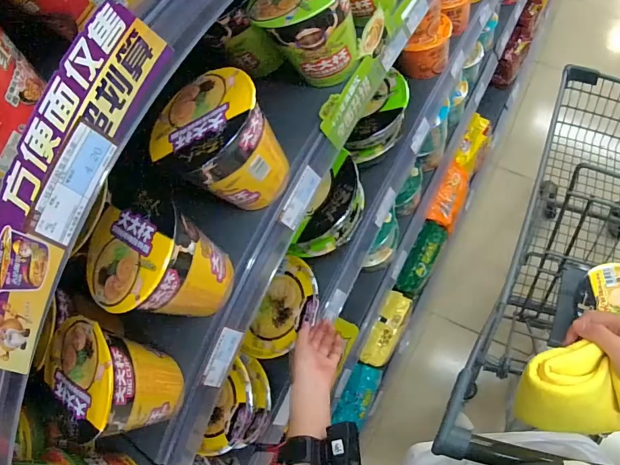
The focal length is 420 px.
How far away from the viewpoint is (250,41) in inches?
19.88

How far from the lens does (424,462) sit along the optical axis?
0.45 meters

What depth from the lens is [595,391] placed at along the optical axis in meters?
0.28

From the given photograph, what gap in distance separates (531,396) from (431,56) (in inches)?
26.68

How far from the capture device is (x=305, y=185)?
0.51m

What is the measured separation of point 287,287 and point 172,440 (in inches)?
12.04

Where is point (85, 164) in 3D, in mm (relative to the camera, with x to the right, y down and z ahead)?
(-152, -48, 246)

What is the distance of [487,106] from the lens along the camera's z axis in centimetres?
128.0

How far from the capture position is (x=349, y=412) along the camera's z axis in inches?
40.63

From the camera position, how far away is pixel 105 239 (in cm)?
37.8

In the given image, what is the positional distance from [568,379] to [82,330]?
17.52 inches

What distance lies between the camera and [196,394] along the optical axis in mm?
448

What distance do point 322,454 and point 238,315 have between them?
18.8cm

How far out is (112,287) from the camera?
0.35 metres

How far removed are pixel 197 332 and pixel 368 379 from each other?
704 millimetres

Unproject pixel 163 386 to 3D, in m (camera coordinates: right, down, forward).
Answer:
(-0.164, 0.158, 0.406)

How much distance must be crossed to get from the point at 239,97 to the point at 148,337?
318mm

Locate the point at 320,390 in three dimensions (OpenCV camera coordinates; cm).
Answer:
(1.0, 20.0, 50.4)
